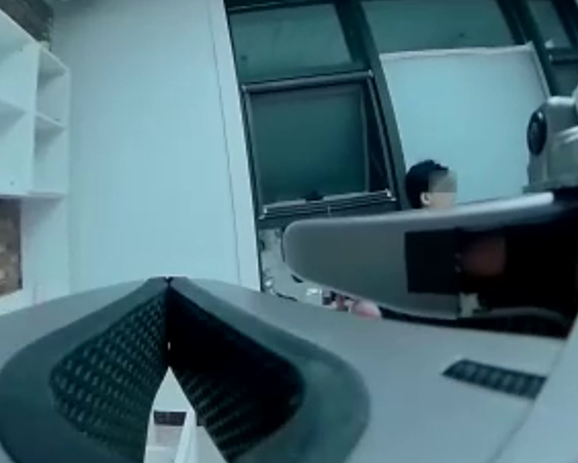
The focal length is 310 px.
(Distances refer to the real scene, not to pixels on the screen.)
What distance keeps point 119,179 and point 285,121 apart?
1.125 metres

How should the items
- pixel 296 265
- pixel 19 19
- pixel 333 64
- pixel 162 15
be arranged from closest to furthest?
1. pixel 296 265
2. pixel 19 19
3. pixel 162 15
4. pixel 333 64

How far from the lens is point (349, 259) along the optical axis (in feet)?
0.401

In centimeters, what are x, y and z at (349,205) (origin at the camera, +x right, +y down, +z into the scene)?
(35.3, -14.1, 193.4)

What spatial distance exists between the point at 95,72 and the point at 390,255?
1.821 m

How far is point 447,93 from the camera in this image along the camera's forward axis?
211.9 centimetres

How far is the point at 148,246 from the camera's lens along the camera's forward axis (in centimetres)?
147.6

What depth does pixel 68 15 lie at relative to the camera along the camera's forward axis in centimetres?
122.9

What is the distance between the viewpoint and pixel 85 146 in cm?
134.6

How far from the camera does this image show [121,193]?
1419 mm

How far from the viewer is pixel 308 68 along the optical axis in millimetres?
1837

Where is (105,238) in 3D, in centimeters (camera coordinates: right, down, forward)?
(-90.0, 8.3, 142.1)

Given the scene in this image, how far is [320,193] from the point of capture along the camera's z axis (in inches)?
83.84

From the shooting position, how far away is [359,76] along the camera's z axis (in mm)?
1903

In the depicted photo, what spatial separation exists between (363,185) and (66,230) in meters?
1.815

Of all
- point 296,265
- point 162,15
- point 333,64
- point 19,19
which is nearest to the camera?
point 296,265

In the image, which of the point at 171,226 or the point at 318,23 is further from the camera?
the point at 318,23

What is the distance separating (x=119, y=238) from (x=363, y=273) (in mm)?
1570

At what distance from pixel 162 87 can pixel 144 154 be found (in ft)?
1.279

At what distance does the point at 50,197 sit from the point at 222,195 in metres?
0.817

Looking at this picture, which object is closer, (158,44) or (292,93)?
(158,44)

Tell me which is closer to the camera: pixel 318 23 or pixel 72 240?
pixel 72 240

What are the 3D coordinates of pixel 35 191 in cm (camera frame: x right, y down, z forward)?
(-88.1, -8.8, 86.4)
